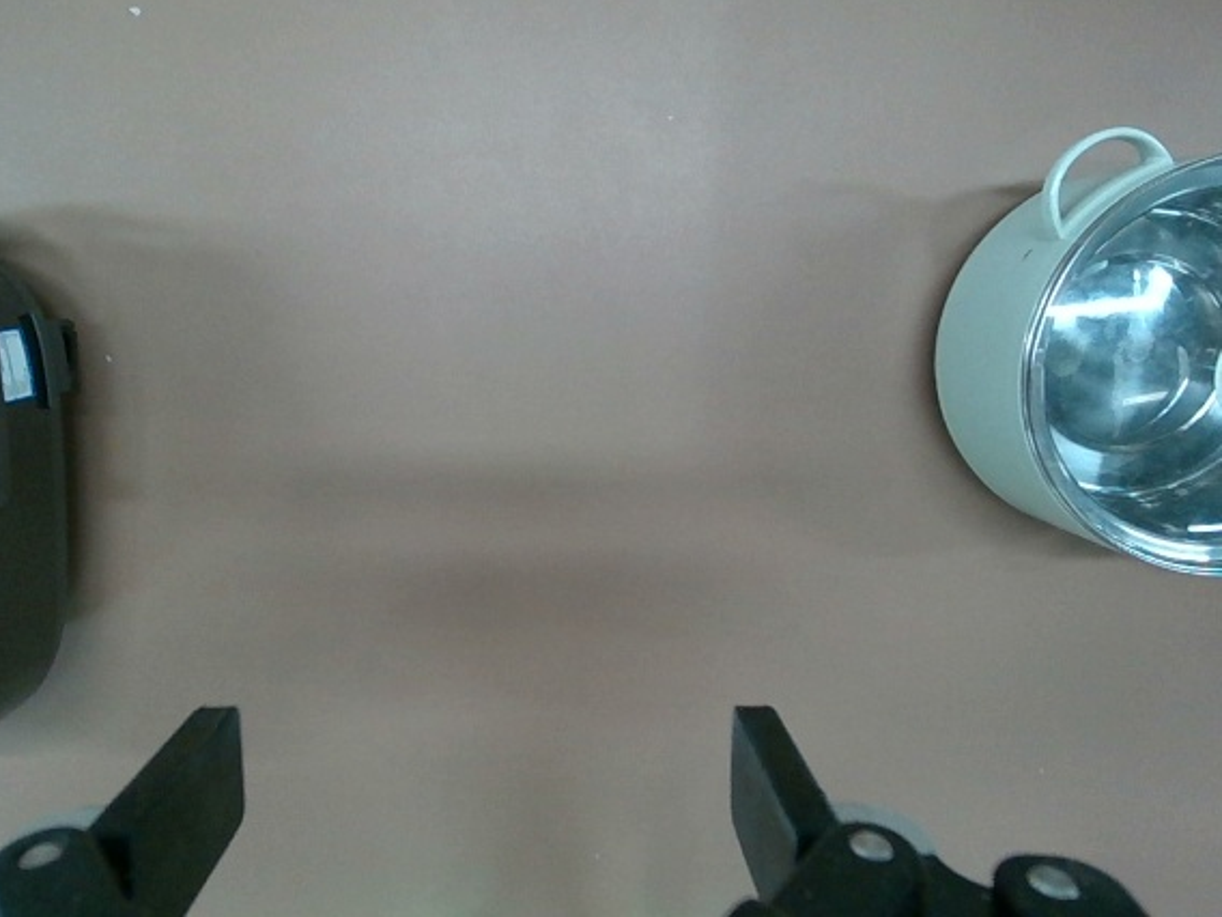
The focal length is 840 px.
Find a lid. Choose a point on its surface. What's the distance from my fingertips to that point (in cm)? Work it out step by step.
Where the fingertips would meet: at (488, 725), depth ≈ 16.4 cm
Lid: at (1124, 410), depth ≈ 56.7 cm
Ahead = object depth − fingertip depth = 56.7 − 16.4 = 40.3 cm
Right of the fingertips ≈ 41.1 cm
Down from the fingertips ≈ -6.2 cm
Distance = √(ahead² + right² + down²) = √(40.3² + 41.1² + (-6.2)²) = 57.9 cm
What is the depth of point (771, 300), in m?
0.595
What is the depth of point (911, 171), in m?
0.579
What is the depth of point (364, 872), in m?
0.668
